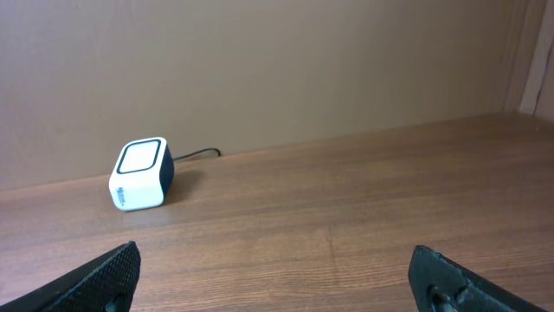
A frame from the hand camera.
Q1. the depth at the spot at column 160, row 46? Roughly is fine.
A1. 53 cm

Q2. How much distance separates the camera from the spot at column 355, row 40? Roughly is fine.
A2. 53 cm

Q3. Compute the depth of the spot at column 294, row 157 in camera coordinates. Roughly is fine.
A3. 56 cm

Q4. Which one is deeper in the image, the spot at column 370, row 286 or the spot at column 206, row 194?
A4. The spot at column 206, row 194

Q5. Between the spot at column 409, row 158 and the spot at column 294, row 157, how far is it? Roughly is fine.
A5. 21 cm

